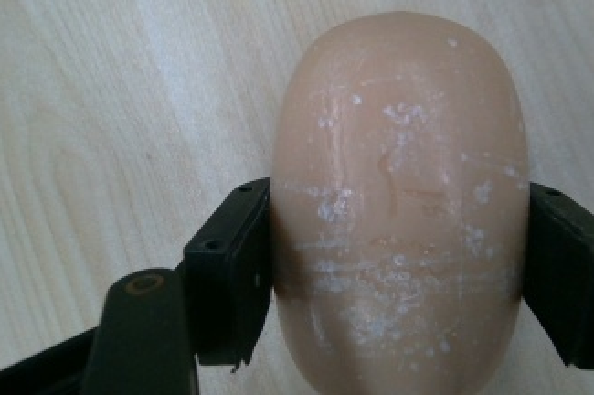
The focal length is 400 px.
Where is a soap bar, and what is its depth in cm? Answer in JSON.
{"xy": [401, 181], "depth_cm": 7.0}
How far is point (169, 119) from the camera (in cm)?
11.4
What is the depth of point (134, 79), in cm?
11.3
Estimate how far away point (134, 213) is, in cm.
11.4
